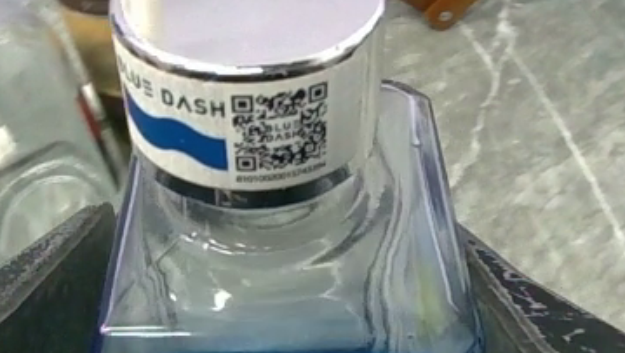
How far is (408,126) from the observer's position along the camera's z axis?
13.2 centimetres

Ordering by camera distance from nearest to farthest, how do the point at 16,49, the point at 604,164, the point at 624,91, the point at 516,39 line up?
1. the point at 16,49
2. the point at 604,164
3. the point at 624,91
4. the point at 516,39

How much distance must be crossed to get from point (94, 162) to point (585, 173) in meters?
0.29

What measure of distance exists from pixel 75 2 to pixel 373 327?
30.9 centimetres

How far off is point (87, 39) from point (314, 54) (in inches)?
12.66

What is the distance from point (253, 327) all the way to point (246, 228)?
1.3 centimetres

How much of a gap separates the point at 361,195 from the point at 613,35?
48.4cm

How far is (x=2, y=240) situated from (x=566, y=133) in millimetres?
346

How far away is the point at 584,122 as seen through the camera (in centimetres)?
48.6

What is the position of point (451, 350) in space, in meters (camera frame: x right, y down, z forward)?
(0.019, 0.023, 0.103)

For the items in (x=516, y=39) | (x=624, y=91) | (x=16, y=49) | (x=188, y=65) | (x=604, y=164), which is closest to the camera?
(x=188, y=65)

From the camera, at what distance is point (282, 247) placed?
0.351 ft

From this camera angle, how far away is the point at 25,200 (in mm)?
398

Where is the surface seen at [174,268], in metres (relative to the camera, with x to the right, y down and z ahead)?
(-0.019, 0.013, 0.106)

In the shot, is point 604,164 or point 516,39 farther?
point 516,39

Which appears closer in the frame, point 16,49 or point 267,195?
point 267,195

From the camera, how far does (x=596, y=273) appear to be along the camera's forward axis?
416mm

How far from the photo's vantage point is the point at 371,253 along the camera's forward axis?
10.9 centimetres

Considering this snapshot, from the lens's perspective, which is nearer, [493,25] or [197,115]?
[197,115]

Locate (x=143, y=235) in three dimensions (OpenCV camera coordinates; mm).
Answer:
(-25, 9, 111)

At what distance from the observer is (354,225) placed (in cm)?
11.1

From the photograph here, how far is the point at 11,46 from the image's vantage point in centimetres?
35.4

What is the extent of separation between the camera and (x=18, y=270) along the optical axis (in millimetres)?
108
